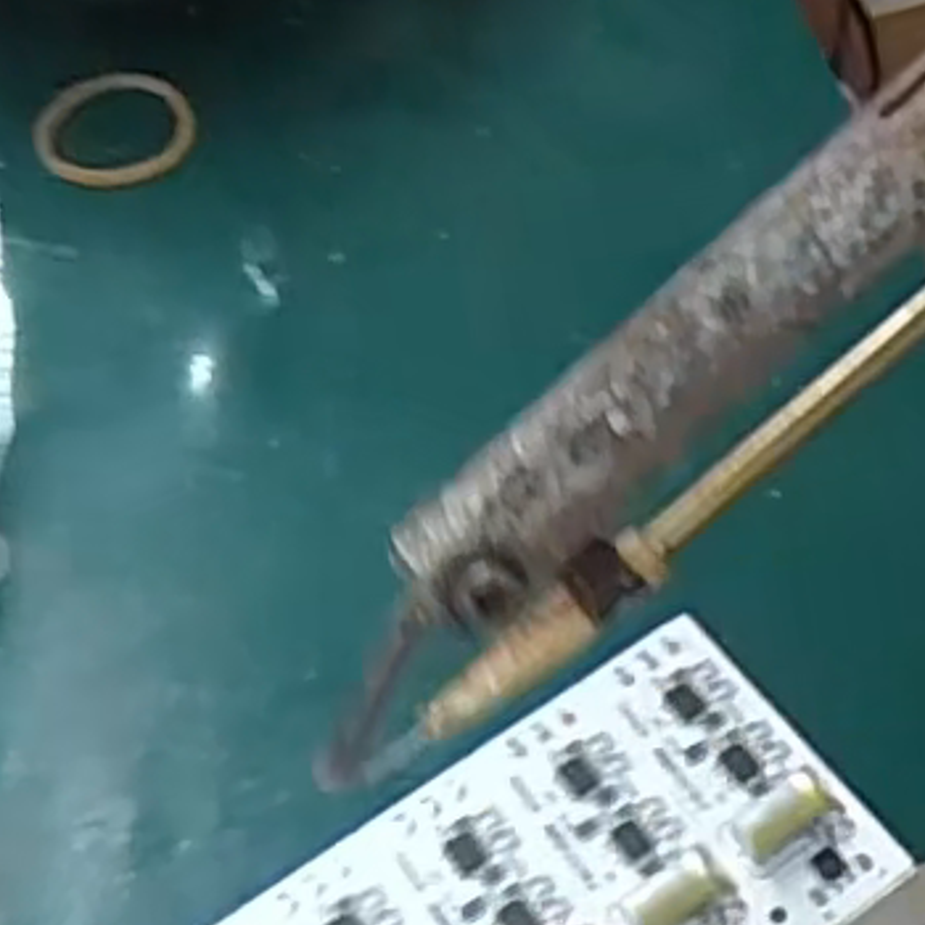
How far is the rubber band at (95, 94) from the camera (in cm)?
28.8
